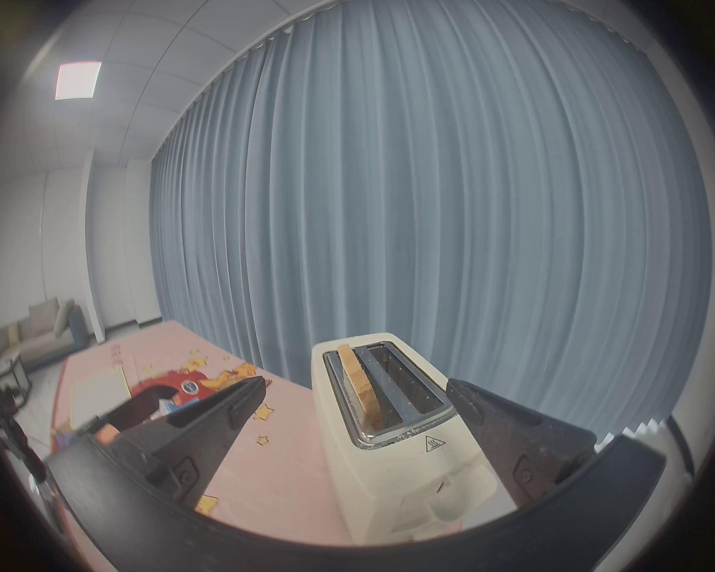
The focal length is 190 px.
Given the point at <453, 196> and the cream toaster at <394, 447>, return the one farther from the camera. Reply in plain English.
Looking at the point at <453, 196> and the cream toaster at <394, 447>, the one further back is the point at <453, 196>.

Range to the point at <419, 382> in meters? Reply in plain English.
The point at <419, 382> has a depth from the camera of 0.179 meters.

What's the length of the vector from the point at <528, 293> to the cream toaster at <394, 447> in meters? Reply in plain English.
Straight-line distance, the point at <528, 293> to the cream toaster at <394, 447>: 0.769 meters.

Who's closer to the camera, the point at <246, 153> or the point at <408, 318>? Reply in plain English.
Out of the point at <246, 153> and the point at <408, 318>, closest to the camera is the point at <408, 318>.

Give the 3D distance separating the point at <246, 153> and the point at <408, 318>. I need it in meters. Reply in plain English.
A string stretched from the point at <246, 153> to the point at <408, 318> would measure 1.305 meters.

